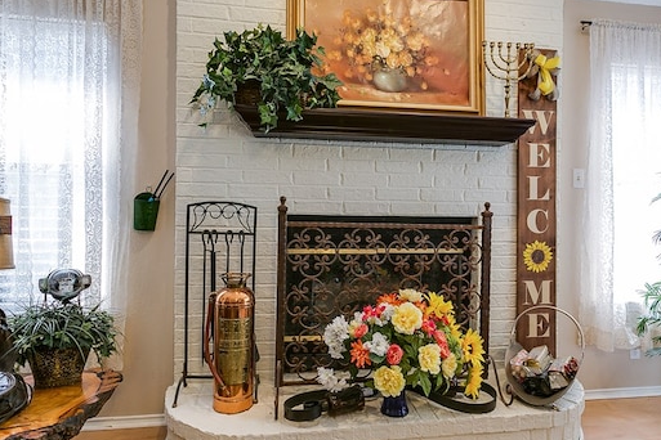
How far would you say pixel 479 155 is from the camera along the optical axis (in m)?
2.71

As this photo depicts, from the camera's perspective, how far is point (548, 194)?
275 cm

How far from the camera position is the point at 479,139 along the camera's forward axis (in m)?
2.52

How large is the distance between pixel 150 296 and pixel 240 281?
76 centimetres

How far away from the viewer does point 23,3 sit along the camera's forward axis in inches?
95.5

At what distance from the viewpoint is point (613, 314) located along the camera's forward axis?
2882 millimetres

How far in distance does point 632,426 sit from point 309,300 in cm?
189

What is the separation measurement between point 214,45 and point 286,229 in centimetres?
100

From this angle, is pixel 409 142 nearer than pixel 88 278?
No

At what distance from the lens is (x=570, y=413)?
2.24 meters

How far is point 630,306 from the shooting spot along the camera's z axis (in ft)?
9.63

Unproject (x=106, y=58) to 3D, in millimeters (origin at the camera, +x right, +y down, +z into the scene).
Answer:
(-1162, -840, 2506)

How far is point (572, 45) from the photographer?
292 centimetres

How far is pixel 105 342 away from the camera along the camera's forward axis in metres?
2.09

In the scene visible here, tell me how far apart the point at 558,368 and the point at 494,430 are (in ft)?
1.38

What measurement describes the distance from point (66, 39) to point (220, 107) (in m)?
0.85

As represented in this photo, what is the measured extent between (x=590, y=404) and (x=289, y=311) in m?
2.00

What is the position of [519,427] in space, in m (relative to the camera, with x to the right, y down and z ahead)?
(0.86, 0.94, 2.17)

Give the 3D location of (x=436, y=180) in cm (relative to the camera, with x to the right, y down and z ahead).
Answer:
(60, -22, 267)

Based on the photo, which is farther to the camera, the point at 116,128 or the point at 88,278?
the point at 116,128

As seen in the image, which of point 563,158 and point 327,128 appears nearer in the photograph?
point 327,128
